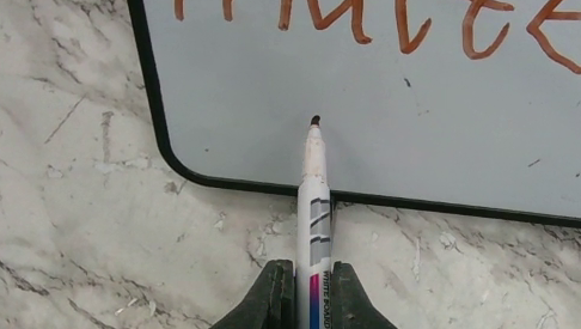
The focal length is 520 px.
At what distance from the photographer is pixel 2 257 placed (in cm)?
25.4

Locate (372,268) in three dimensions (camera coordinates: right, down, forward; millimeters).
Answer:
(39, 49, 240)

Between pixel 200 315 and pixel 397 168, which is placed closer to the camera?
pixel 397 168

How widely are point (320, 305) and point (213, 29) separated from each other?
0.392 ft

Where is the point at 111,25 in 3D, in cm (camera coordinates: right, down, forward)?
(-9.2, -7.1, 28.4)

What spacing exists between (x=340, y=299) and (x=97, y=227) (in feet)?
0.595

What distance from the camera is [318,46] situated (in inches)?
7.30

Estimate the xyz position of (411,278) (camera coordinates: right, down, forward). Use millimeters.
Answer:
(58, 54, 238)

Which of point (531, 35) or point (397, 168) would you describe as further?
point (397, 168)

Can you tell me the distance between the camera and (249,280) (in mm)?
243

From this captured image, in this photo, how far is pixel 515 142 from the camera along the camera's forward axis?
0.193 m

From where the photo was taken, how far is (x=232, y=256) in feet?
0.810

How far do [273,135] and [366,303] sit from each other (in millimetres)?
117

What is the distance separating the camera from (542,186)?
0.661ft

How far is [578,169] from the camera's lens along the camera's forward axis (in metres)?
0.194

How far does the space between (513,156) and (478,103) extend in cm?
2.8

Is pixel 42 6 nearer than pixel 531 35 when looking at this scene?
No

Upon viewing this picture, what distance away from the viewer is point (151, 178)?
0.854 feet

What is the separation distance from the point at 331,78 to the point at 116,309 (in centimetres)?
14.8

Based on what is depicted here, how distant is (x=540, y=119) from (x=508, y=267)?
84mm

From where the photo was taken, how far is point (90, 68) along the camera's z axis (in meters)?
0.278

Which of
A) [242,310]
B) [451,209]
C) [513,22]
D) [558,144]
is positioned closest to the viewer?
[242,310]

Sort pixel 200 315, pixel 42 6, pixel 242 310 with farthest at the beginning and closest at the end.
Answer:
pixel 42 6 → pixel 200 315 → pixel 242 310
